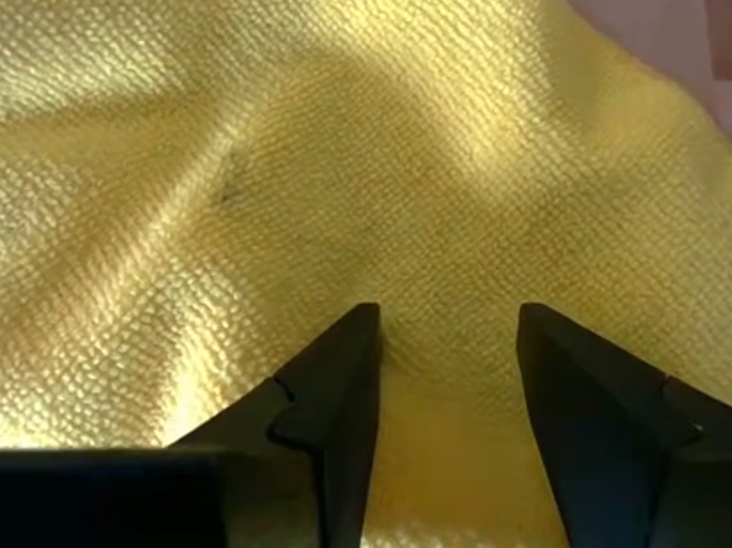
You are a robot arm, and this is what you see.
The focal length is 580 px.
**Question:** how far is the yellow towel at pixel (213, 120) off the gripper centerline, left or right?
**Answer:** Left 5.1 cm.

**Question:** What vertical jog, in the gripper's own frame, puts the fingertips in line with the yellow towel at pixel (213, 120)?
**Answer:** Up 3.6 cm.

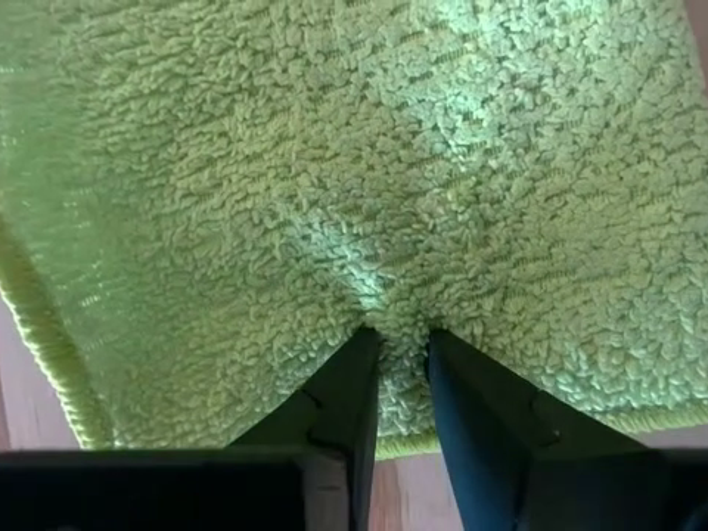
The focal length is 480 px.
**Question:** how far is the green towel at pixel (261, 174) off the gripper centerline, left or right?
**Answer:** Left 3.1 cm.

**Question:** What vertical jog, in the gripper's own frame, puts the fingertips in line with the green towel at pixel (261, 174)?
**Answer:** Up 4.1 cm.

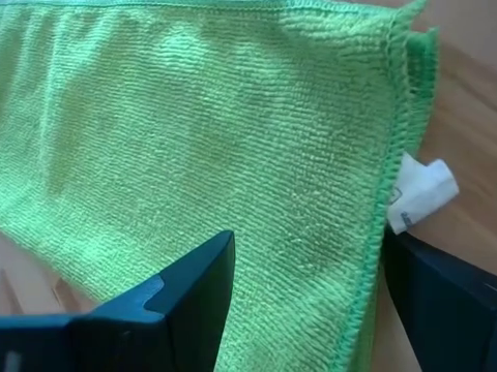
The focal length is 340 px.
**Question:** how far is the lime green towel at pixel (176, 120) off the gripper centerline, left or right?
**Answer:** Left 5.8 cm.

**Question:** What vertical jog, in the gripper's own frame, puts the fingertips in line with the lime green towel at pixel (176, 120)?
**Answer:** Up 3.0 cm.

